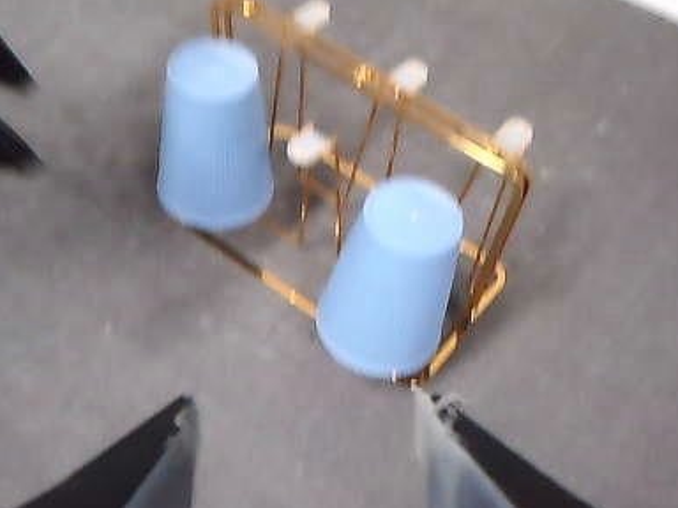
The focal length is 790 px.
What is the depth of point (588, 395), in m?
0.541
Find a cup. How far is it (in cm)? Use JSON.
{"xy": [216, 177], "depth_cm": 50.6}
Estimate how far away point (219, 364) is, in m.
0.531
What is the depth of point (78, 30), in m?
0.703
